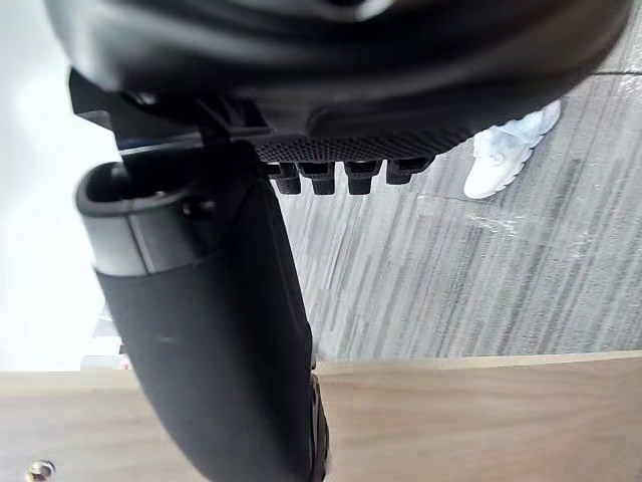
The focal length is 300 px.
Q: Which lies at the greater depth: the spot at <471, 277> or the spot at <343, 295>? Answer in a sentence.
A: Of the pair the spot at <471, 277> and the spot at <343, 295>, the one farther out is the spot at <343, 295>.
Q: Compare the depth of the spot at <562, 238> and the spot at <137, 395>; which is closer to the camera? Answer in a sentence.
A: In the depth comparison of the spot at <562, 238> and the spot at <137, 395>, the closer one is the spot at <137, 395>.
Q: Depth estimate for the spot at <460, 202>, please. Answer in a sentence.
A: The spot at <460, 202> has a depth from the camera of 776mm.
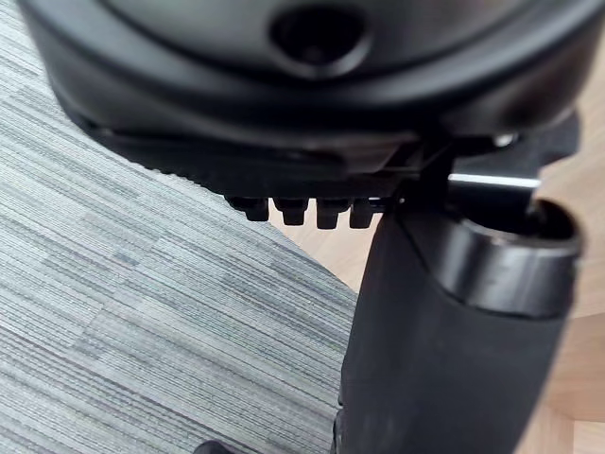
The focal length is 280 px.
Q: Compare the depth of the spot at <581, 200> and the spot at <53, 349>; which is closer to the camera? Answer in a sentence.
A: In the depth comparison of the spot at <581, 200> and the spot at <53, 349>, the closer one is the spot at <581, 200>.
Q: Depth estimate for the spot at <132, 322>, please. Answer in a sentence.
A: The spot at <132, 322> has a depth from the camera of 506mm.
